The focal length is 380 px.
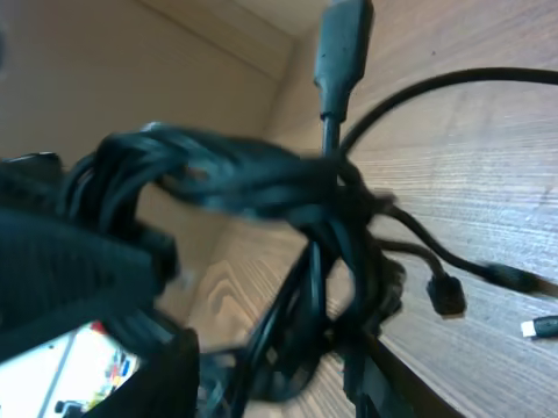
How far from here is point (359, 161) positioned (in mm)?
444

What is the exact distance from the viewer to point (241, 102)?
2.926 ft

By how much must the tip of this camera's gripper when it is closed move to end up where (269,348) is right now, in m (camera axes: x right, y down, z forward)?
(-0.002, 0.004, 0.008)

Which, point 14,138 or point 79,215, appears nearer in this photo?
point 79,215

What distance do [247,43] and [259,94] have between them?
12.0cm

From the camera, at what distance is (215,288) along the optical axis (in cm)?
76.6

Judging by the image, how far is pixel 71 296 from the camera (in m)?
0.117

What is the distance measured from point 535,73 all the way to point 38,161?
31.3 cm

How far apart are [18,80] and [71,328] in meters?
0.824

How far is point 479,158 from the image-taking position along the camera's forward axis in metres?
0.286

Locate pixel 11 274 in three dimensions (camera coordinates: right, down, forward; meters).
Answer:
(-0.083, 0.020, 0.115)

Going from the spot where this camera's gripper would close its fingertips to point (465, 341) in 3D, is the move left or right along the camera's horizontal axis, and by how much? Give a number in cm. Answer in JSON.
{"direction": "right", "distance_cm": 12.0}

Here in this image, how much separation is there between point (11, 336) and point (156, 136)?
0.273 feet

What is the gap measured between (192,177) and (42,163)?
8.4 cm

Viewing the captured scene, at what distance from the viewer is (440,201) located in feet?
1.005

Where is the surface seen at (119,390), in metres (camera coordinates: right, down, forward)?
(-0.027, 0.030, 0.062)

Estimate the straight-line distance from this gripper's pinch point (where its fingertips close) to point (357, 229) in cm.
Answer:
3.6

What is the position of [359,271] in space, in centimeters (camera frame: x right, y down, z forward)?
(2.1, 1.6, 9.6)

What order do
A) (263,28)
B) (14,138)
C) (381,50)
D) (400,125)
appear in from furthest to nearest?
1. (263,28)
2. (14,138)
3. (381,50)
4. (400,125)

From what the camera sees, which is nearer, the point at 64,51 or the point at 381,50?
the point at 381,50

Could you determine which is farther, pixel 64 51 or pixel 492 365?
pixel 64 51

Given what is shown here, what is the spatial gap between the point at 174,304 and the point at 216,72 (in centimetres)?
54.7

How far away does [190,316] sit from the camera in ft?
2.832

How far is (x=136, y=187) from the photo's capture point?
107mm

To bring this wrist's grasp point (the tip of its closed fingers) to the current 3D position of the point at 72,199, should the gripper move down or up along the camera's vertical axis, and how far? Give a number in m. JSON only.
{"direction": "up", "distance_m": 0.038}

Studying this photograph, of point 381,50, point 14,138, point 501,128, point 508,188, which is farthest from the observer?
point 14,138

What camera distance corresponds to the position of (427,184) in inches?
12.85
